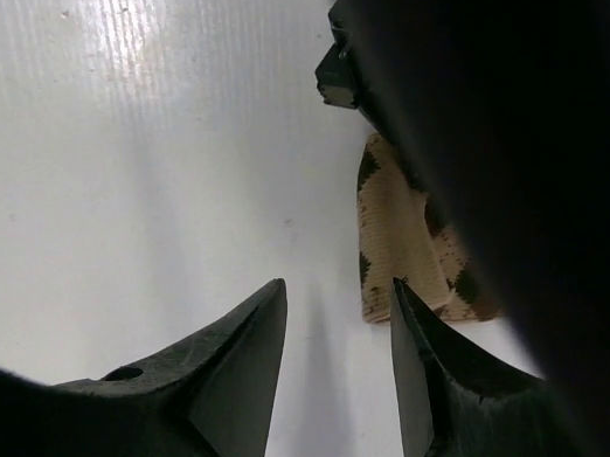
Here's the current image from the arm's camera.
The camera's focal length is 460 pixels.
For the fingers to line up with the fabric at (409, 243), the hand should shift 27 millimetres right.
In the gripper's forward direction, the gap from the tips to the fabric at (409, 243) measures 29 millimetres.
